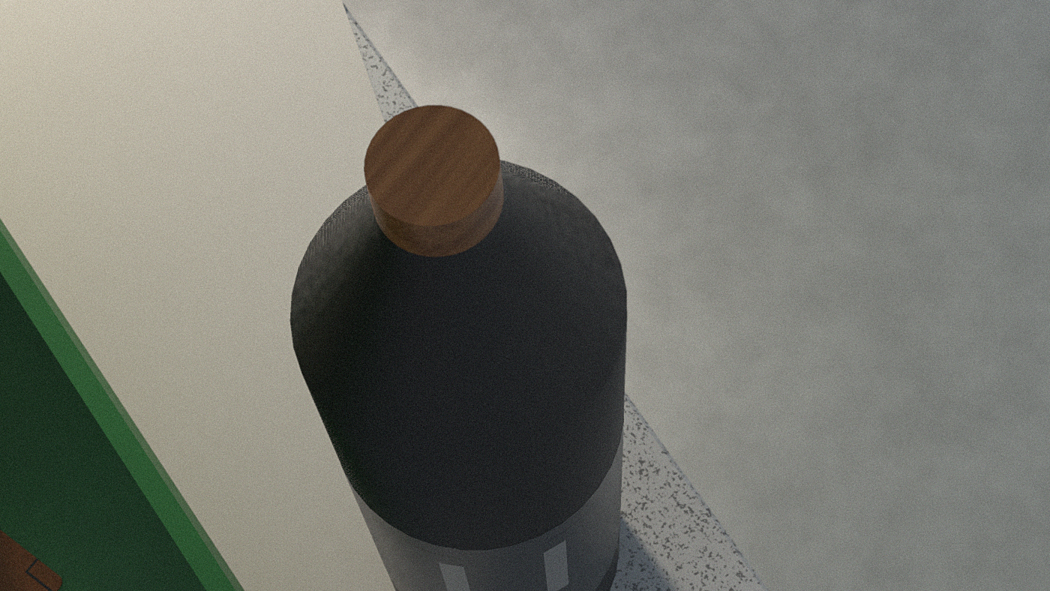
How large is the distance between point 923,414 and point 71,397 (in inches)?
41.03

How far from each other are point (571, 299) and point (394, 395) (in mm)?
49

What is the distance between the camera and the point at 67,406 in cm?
69.8

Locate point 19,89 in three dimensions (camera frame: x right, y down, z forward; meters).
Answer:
(-0.218, -0.089, 0.761)

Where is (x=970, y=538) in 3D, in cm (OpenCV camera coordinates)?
(39.0, 21.3, 154.1)

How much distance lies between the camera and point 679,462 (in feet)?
5.183

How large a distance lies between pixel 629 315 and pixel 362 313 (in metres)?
1.225

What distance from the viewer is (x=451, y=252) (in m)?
0.394

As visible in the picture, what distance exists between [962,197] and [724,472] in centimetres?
36.0

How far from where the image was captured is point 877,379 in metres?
1.604

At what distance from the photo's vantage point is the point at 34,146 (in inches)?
29.50

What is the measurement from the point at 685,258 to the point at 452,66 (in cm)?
30.9

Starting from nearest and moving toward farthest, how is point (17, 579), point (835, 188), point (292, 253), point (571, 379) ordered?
1. point (571, 379)
2. point (17, 579)
3. point (292, 253)
4. point (835, 188)

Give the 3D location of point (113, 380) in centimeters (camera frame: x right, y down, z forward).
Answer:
(-16.5, 3.4, 70.5)

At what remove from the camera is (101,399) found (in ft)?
1.879

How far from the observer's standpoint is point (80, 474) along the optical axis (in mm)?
686

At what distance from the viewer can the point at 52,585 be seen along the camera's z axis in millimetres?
668

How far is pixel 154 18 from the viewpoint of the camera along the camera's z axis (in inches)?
30.42

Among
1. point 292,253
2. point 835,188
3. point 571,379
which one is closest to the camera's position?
point 571,379

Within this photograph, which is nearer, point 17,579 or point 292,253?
point 17,579

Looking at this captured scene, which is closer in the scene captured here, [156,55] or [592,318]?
[592,318]

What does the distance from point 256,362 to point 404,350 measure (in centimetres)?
29.7
